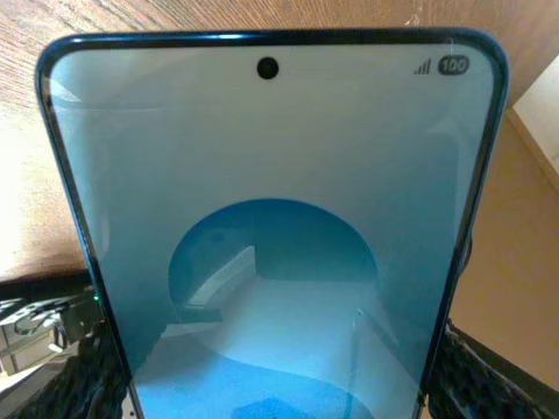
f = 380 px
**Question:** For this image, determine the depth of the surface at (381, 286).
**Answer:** 80 mm or so.

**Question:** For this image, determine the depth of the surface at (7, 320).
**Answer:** 440 mm or so.

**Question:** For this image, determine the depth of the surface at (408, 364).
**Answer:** 90 mm or so.

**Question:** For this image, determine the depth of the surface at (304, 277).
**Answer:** 80 mm or so.

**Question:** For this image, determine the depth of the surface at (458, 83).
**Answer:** 60 mm or so.

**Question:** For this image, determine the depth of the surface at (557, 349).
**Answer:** 759 mm or so.

